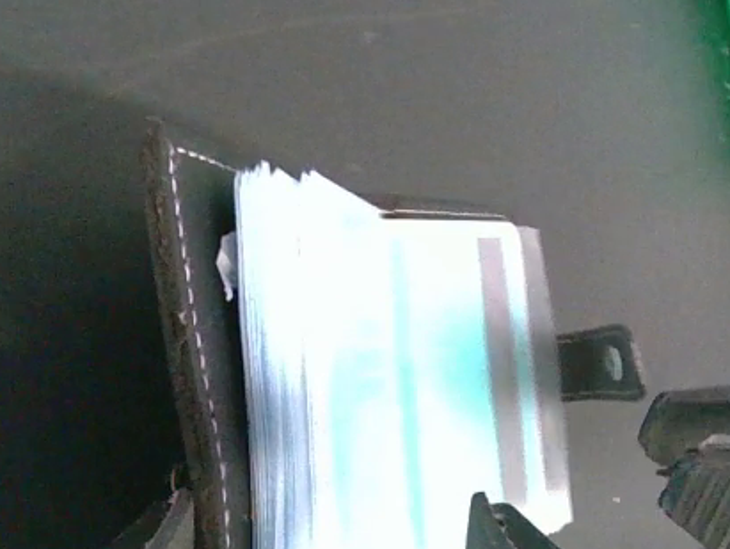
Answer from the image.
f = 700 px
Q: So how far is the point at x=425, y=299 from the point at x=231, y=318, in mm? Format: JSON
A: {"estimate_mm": 76}
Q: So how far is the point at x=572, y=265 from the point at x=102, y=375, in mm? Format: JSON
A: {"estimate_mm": 177}
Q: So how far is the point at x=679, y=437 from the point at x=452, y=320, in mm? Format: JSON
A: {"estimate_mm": 61}
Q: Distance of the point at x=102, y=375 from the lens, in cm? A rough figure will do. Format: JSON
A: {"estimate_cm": 12}
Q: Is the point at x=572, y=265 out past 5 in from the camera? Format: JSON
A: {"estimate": true}
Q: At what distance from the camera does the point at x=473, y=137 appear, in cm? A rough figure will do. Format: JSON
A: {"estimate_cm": 21}
